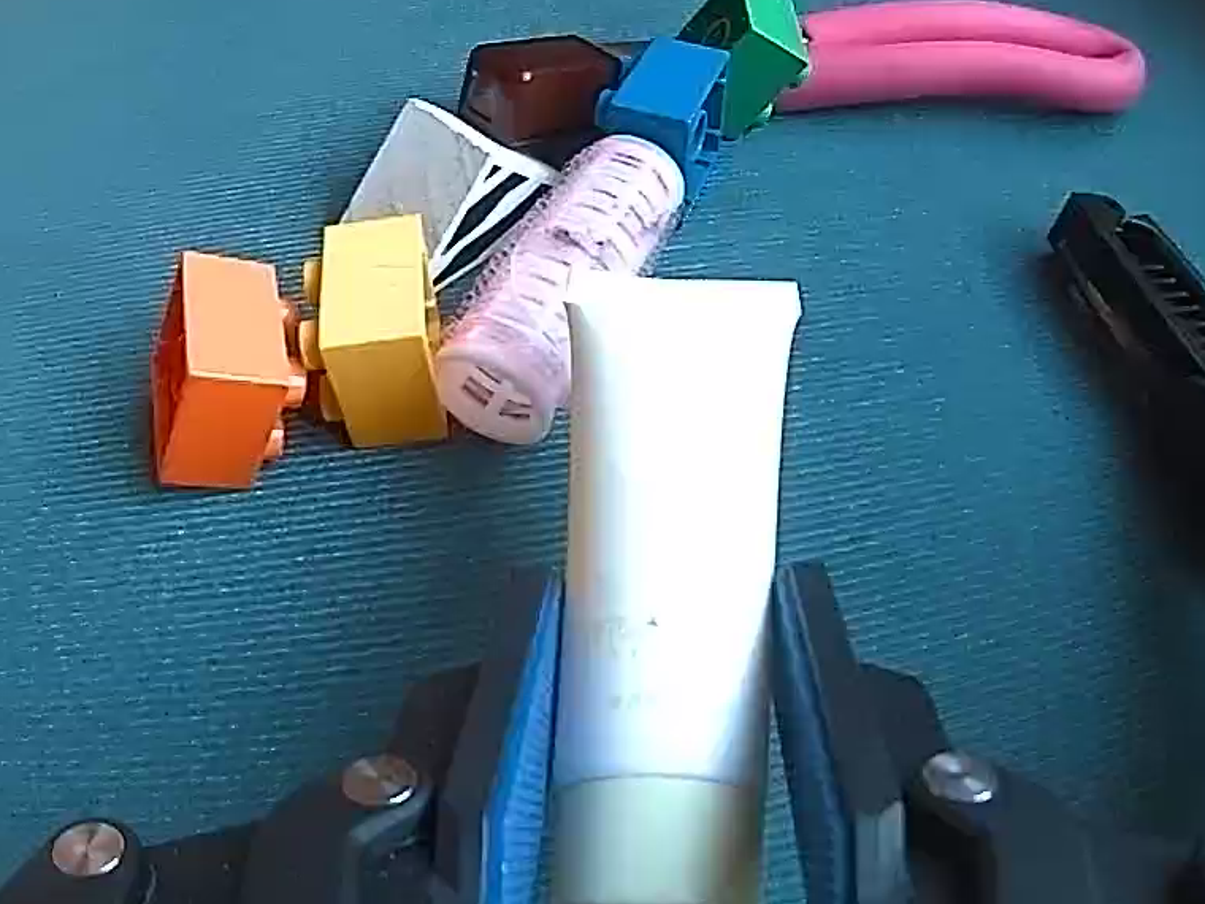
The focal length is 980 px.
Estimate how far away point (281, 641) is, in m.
0.152
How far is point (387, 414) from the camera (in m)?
0.175
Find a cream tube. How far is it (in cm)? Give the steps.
Location: (677, 403)
Opposite edges: (565, 600), (765, 611)
Size in pixels = sqrt((765 - 565)**2 + (611 - 600)**2) = 200 px
True size ~ 2.3 cm
Distance from the camera = focal length * true size / size in pixels = 980 * 2.3 / 200 = 11.3 cm
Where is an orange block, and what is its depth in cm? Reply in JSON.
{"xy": [227, 368], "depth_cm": 15.3}
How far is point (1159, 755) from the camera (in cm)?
14.5
